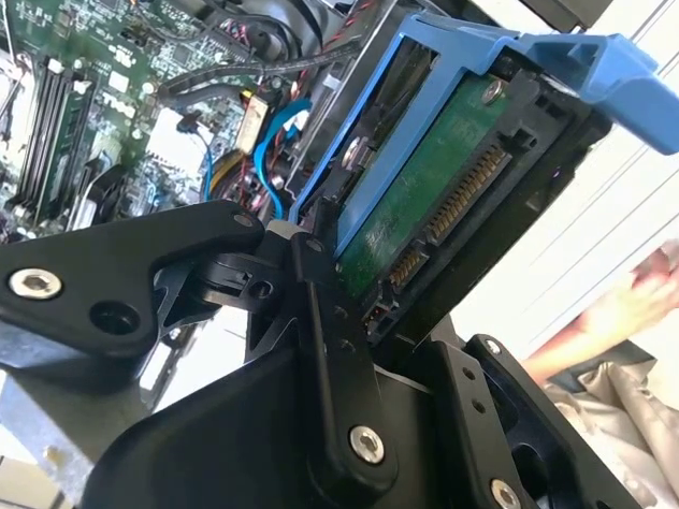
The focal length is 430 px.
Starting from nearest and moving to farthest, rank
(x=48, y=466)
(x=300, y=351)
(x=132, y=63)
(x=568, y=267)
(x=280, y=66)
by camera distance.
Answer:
(x=48, y=466) → (x=300, y=351) → (x=280, y=66) → (x=132, y=63) → (x=568, y=267)

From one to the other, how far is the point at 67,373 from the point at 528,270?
1.448 feet

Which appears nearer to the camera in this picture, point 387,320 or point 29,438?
point 29,438

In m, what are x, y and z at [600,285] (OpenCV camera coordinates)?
(0.276, 0.032, 0.449)

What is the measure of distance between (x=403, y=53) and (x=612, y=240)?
363mm

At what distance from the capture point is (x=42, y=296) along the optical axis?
63 mm

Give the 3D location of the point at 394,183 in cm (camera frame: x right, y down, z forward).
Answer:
(1.6, -2.0, 12.0)

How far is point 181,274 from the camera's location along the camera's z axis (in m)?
0.096

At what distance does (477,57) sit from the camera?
0.102 m

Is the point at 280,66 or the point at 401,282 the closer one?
the point at 401,282

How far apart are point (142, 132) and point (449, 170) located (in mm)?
331

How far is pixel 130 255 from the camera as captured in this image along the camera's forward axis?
7.9 cm

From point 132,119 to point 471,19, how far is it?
11.10 inches

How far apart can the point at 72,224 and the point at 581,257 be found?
46.4cm

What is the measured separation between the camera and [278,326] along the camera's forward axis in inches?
3.94

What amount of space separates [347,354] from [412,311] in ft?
0.101

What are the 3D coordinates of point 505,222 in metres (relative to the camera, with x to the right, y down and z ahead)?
(0.036, -0.007, 0.092)

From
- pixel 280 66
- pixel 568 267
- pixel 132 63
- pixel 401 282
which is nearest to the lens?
pixel 401 282

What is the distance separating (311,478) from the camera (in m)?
0.063

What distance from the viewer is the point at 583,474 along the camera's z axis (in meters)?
0.086

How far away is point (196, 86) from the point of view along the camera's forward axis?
7.82 inches

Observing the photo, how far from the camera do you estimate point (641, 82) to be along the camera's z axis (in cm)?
7.0
